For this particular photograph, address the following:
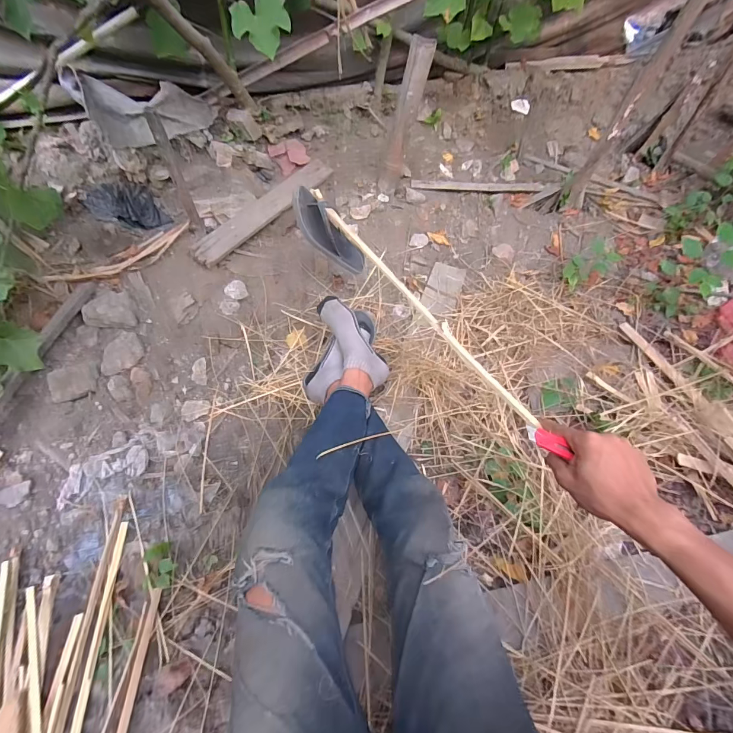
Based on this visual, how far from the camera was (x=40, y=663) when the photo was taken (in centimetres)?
63.0

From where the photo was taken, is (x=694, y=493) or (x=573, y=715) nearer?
(x=573, y=715)

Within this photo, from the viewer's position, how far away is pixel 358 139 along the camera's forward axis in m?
1.374

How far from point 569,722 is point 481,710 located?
12.55 inches

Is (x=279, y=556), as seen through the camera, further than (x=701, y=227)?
No

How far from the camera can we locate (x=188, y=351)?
1000mm

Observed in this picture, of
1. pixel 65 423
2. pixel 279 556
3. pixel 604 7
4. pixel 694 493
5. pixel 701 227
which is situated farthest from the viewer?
pixel 604 7

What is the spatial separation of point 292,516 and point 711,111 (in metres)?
2.143

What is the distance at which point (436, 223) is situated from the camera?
50.54 inches

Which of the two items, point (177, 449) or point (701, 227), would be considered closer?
point (177, 449)

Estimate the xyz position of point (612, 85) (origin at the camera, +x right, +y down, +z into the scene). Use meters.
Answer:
(0.978, -1.120, 1.477)

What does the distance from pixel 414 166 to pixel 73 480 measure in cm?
139.1

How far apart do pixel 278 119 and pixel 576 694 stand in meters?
1.701

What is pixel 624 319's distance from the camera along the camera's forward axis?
1.076 metres

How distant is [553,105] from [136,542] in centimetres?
197.0

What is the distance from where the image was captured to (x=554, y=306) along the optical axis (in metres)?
1.066

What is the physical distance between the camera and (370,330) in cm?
101.6

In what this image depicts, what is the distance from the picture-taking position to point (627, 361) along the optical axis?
0.983 meters

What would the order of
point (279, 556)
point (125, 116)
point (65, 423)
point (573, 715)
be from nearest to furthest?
point (279, 556) < point (573, 715) < point (65, 423) < point (125, 116)

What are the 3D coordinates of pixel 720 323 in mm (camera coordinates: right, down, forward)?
(1010, -123, 1058)

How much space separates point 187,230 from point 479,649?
124.5 cm

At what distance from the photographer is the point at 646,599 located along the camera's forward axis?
0.681 m

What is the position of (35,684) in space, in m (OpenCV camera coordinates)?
(-0.547, 0.526, 0.614)
